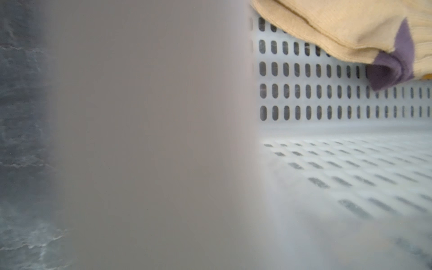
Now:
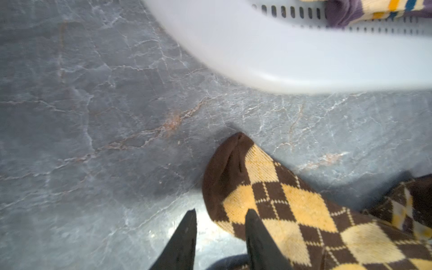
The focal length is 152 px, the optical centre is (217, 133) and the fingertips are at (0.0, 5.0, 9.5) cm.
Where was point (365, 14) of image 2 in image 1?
[416, 77]
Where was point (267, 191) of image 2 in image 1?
out of view
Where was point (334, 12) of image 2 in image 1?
[379, 76]
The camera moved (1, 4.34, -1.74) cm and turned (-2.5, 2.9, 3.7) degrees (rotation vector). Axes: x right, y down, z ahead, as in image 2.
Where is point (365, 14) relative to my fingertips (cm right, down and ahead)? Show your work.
In image 1: (416, 77)
Lens distortion: small, but non-square pixels can throw off triangulation
Depth by eye ≈ 14.5 cm
Right of the camera ≈ 14.2 cm
Down from the camera ≈ -10.7 cm
From the fingertips = (right, down, depth) − fingertips = (14.2, -10.7, 14.5) − (0.0, 5.0, 9.5) = (14.2, -15.7, 5.0) cm
Is that point where the fingertips would close? no
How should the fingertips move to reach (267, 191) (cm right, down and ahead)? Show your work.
In image 1: out of view, so can't triangulate
Depth by eye ≈ 14.0 cm
Right of the camera ≈ 4.6 cm
Down from the camera ≈ 5.1 cm
From the fingertips = (right, down, depth) − fingertips = (4.6, 5.1, 14.0) − (0.0, 5.0, 9.5) = (4.6, 0.1, 4.5) cm
Is that point where the fingertips would close? no
